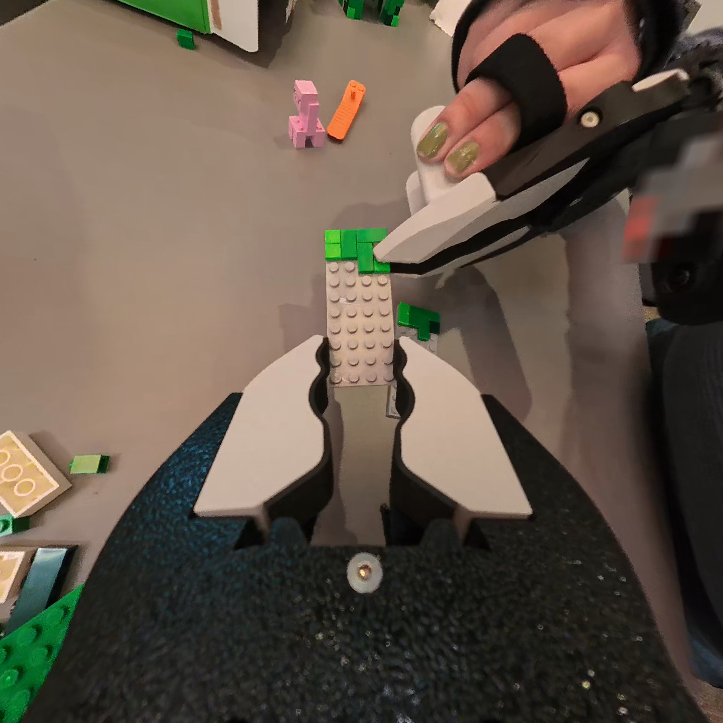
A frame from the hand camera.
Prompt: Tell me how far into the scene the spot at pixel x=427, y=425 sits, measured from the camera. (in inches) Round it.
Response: 3 in, roughly.

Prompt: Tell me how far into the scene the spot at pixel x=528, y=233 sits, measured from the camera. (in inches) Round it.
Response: 7 in, roughly.

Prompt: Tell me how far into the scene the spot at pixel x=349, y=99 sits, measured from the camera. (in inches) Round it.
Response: 11 in, roughly.

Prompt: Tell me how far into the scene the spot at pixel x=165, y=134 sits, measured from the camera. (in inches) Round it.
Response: 8 in, roughly.

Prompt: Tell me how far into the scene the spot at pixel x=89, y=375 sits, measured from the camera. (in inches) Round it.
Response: 6 in, roughly.

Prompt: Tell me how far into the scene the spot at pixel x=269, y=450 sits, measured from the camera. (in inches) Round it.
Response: 3 in, roughly.

